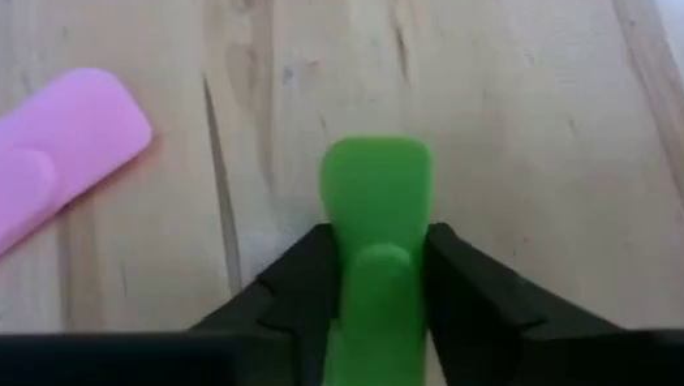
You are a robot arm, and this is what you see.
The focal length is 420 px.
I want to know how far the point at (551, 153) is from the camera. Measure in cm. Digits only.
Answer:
10.0
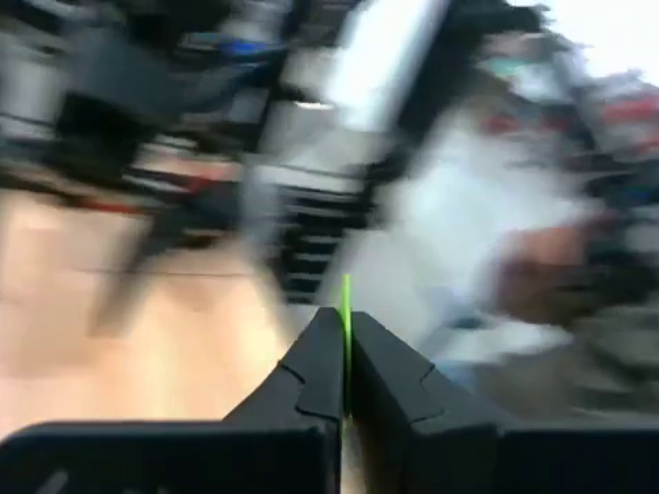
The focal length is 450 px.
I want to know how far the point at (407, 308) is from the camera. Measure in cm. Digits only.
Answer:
216.0
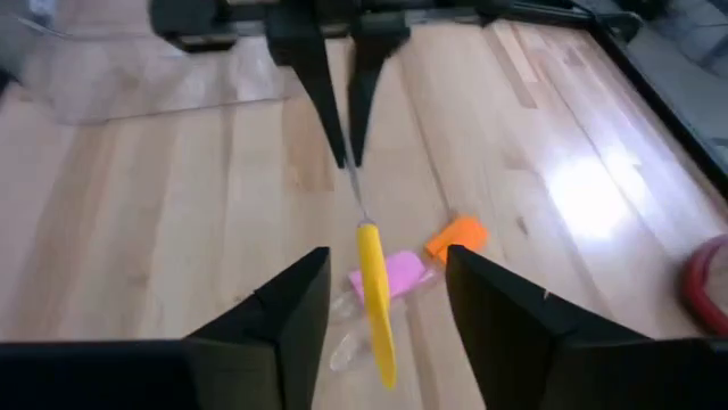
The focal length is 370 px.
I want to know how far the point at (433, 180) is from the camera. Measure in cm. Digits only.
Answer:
35.1
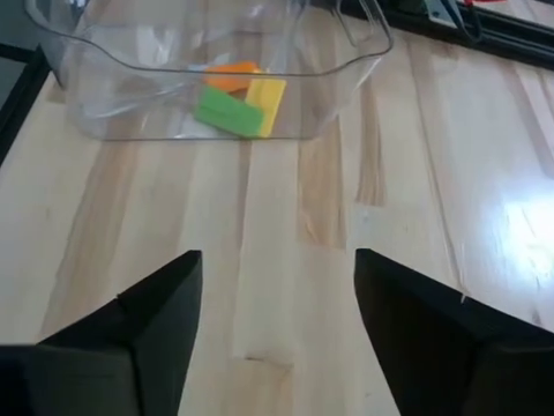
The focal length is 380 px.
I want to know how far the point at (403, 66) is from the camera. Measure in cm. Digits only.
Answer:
46.3
